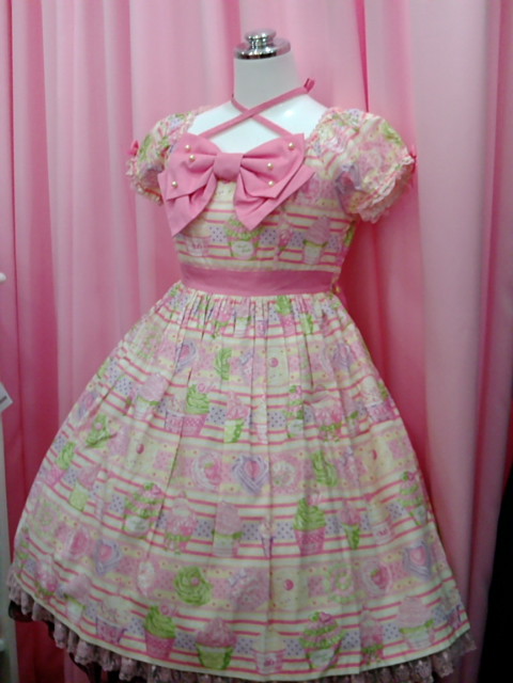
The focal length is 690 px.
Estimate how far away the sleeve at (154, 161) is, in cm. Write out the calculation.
Endpoints: (189, 112), (152, 199)
Actual span ~ 17.8 cm
Apparent span = sqrt((189 - 152)**2 + (199 - 112)**2) = 95 px
Depth = focal length * actual span / apparent span = 690 * 17.8 / 95 = 129.3 cm
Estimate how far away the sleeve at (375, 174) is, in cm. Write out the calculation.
Endpoints: (372, 114), (372, 222)
Actual span ~ 17.4 cm
Apparent span = 222 - 114 = 108 px
Depth = focal length * actual span / apparent span = 690 * 17.4 / 108 = 111.2 cm
